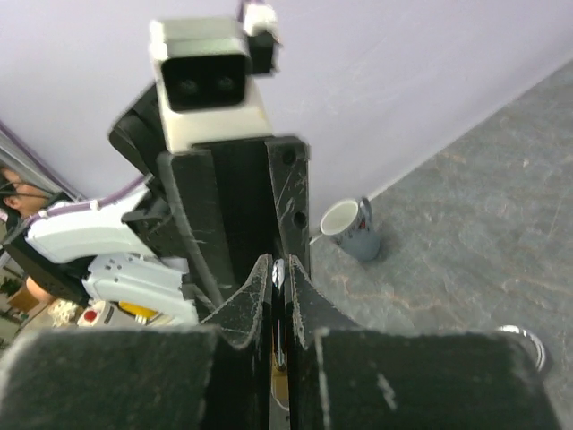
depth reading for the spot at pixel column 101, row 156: 666 mm
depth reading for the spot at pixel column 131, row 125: 238 mm
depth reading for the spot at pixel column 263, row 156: 184 mm
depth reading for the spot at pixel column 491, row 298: 395 mm
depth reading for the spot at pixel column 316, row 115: 659 mm
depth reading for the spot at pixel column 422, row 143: 705 mm
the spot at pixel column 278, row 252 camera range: 184 mm
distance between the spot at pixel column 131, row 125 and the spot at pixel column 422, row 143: 610 mm
